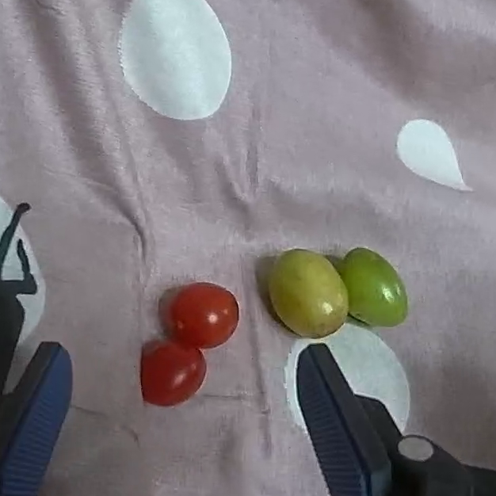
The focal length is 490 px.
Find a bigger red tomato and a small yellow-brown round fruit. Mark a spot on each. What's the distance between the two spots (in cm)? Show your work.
Bigger red tomato: pixel (200, 315), depth ≈ 20.1 cm
Small yellow-brown round fruit: pixel (307, 287), depth ≈ 21.3 cm
Offset in the image plane ≈ 4.9 cm
Depth offset = 21.3 - 20.1 = 1.2 cm
Total distance = √(offset in the image plane² + depth offset²) = √(4.9² + 1.2²) = 5.0 cm
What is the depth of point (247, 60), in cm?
24.5
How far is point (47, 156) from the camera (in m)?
0.202
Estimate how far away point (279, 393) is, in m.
0.207
